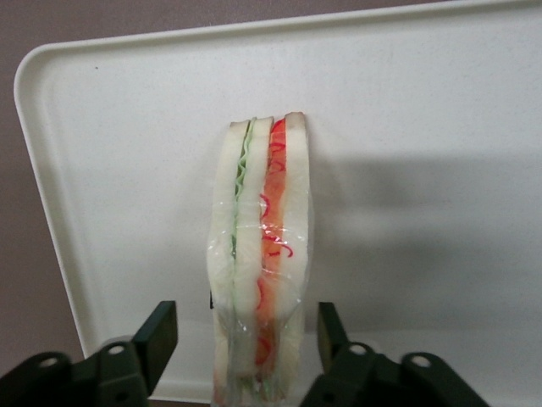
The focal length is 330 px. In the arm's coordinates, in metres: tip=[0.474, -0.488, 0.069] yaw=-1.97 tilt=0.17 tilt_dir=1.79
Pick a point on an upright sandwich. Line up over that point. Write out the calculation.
Upright sandwich: pixel (258, 254)
Going straight down, the gripper lands at: (248, 313)
Error right in the image ~ 0.008 m
Error up in the image ~ 0.036 m
Image right, in the arm's axes = (cos(yaw), sin(yaw)) = (cos(-1.97), sin(-1.97)) = (-0.389, -0.921)
Image up, in the arm's axes = (-sin(yaw), cos(yaw)) = (0.921, -0.389)
Move = error right * image right + error up * image up = 0.008 * (-0.389, -0.921) + 0.036 * (0.921, -0.389) = (0.030, -0.021) m
Goal = tip + move = (0.474, -0.488) + (0.030, -0.021) = (0.504, -0.509) m
Length of the move = sqrt(0.030**2 + (-0.021)**2) = 0.037 m
Lined up before moving (within 0.02 m)? 0.037 >= 0.02, so no
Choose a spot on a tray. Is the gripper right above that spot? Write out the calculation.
Tray: pixel (423, 110)
Going straight down, the gripper lands at: (248, 313)
Error right in the image ~ 0.091 m
Error up in the image ~ 0.097 m
Image right, in the arm's axes = (cos(yaw), sin(yaw)) = (cos(-1.97), sin(-1.97)) = (-0.389, -0.921)
Image up, in the arm's axes = (-sin(yaw), cos(yaw)) = (0.921, -0.389)
Move = error right * image right + error up * image up = 0.091 * (-0.389, -0.921) + 0.097 * (0.921, -0.389) = (0.054, -0.122) m
Goal = tip + move = (0.474, -0.488) + (0.054, -0.122) = (0.528, -0.610) m
Length of the move = sqrt(0.054**2 + (-0.122)**2) = 0.133 m
Lined up (within 0.02 m)? 0.133 >= 0.02, so no
